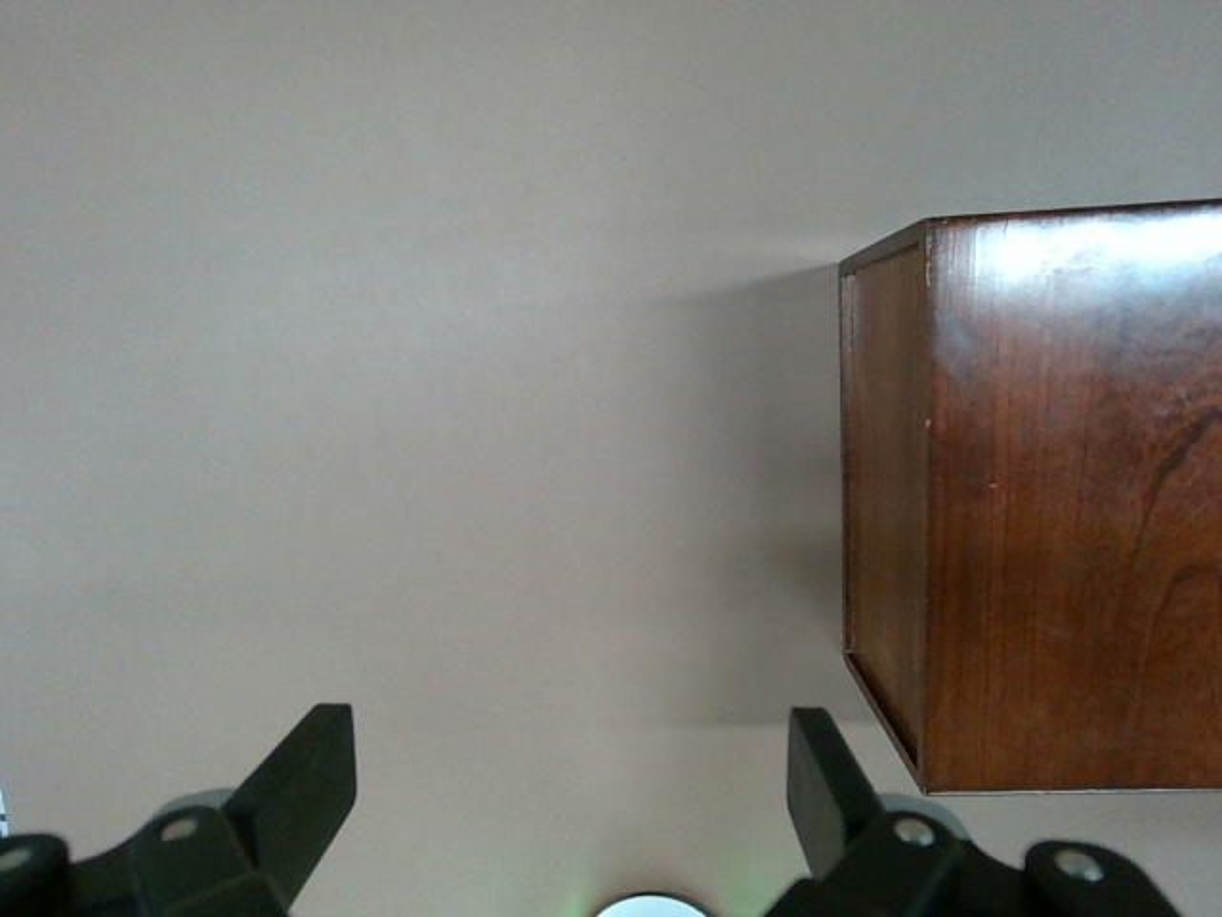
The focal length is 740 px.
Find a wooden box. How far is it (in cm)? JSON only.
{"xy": [1033, 354], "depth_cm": 41.0}
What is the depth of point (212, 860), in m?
0.101
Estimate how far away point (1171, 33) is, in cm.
57.0
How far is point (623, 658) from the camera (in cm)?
67.5
